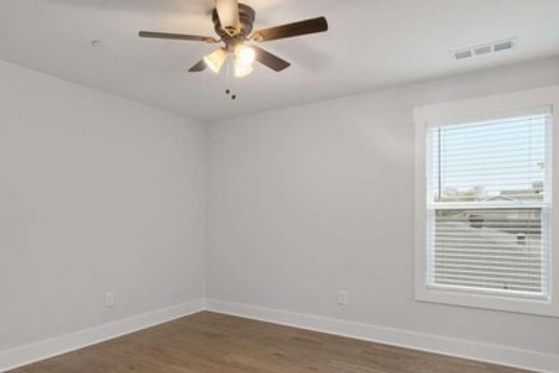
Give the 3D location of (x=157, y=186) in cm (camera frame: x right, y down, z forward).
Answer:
(-145, 1, 468)

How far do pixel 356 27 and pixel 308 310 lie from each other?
2.99 metres

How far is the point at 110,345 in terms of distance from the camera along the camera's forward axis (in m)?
3.72

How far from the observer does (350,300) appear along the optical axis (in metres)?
4.34

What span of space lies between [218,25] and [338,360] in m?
2.85

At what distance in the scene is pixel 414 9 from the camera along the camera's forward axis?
271 centimetres

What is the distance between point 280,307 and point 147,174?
2188mm

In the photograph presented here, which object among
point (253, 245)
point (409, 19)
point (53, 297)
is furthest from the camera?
point (253, 245)

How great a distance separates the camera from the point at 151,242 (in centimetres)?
456

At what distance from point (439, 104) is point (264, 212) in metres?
2.16

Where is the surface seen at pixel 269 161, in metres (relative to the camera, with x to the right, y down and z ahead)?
(-0.14, -0.28, 4.96)

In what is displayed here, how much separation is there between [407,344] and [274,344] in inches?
50.0

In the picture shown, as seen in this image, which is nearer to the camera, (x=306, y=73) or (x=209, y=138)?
(x=306, y=73)

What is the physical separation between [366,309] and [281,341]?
930 millimetres

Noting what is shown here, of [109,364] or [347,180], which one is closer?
[109,364]

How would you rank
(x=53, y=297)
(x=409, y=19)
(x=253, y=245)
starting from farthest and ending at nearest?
(x=253, y=245), (x=53, y=297), (x=409, y=19)

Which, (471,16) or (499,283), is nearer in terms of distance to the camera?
(471,16)

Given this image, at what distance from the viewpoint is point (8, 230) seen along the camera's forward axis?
314 centimetres

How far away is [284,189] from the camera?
4.84 m

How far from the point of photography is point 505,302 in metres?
3.67

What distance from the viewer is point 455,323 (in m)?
3.85

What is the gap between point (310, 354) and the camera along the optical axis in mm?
3714

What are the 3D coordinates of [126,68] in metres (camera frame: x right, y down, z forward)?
(-1.32, -1.01, 3.45)
